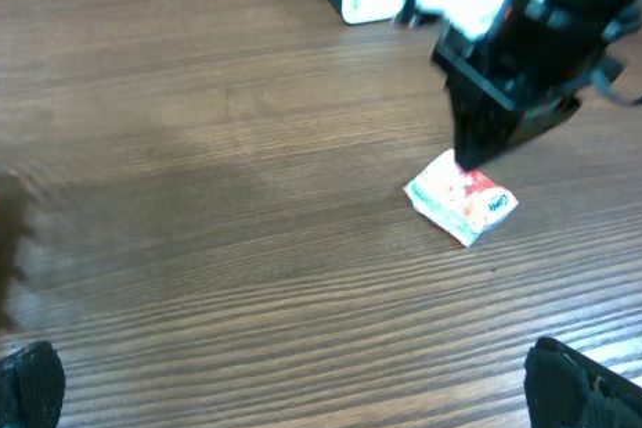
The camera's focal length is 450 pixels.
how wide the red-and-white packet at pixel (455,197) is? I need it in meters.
about 0.067 meters
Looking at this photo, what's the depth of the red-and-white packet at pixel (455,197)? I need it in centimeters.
about 34.1 centimeters
